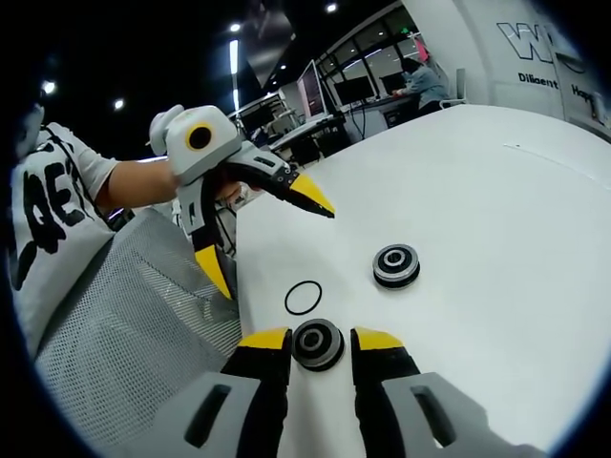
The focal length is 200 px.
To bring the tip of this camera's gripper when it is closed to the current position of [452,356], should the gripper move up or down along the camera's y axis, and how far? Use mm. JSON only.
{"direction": "down", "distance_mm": 21}

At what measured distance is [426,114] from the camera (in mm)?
1489

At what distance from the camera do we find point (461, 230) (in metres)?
0.175

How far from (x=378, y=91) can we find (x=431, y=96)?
6.426ft

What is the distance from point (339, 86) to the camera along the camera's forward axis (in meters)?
1.908

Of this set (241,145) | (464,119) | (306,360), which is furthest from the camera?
(464,119)

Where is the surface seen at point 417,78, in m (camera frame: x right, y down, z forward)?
(0.980, -1.486, 1.306)

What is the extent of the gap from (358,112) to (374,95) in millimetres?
688

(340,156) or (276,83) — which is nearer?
(340,156)

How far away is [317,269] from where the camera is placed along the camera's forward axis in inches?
9.06

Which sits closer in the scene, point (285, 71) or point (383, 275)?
point (383, 275)

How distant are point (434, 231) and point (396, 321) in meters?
0.111

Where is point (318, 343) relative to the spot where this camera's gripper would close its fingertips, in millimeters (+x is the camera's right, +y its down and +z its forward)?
(-1, 19, 9)

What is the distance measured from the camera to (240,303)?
0.236 meters

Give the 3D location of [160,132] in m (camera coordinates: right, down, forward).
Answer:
(-0.151, -0.100, 0.135)

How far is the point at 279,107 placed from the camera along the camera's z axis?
4049mm

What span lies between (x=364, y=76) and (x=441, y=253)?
276.1 centimetres

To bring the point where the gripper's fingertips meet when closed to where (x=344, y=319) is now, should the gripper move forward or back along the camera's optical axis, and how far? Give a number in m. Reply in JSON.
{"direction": "forward", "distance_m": 0.037}

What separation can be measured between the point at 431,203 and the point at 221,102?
16.134 ft

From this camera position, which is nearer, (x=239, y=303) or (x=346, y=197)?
(x=239, y=303)

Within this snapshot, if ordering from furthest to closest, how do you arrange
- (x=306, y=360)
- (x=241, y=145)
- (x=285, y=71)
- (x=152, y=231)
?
(x=285, y=71) > (x=152, y=231) > (x=241, y=145) > (x=306, y=360)

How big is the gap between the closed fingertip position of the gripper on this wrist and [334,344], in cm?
2.3

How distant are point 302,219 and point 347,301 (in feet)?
0.638

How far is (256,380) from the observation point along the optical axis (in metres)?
0.058

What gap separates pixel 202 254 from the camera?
5.98 inches

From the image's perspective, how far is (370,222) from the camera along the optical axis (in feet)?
0.841

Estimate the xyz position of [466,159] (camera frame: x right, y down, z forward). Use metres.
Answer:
(0.277, -0.137, 0.275)
